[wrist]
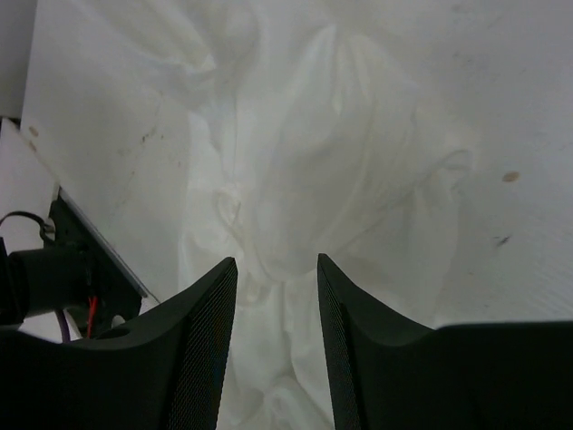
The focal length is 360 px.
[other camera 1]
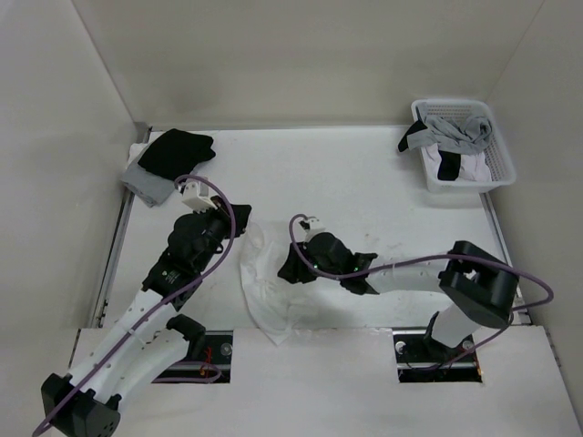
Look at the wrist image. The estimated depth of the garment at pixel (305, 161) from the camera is 208 mm.
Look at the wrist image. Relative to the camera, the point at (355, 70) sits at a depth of 186 mm.
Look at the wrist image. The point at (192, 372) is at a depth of 80 mm.
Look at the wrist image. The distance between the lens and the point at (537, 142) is 141 mm.
